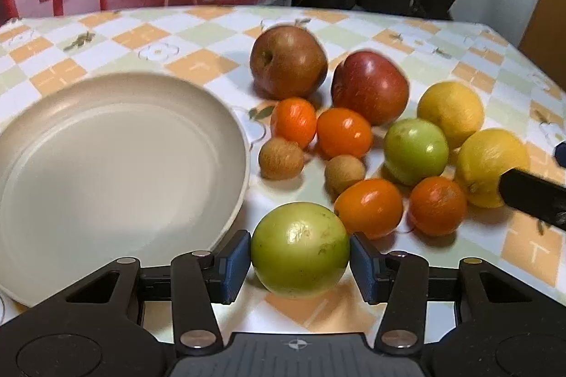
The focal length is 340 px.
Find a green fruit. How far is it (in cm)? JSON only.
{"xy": [298, 252], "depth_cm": 13.4}
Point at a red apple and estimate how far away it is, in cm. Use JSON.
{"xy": [367, 85], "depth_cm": 23.5}
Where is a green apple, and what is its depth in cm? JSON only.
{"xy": [415, 147], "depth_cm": 21.1}
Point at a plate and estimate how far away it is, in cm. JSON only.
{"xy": [131, 163], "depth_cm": 21.1}
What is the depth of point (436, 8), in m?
1.067
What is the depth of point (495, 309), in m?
0.064
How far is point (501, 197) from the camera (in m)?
0.142
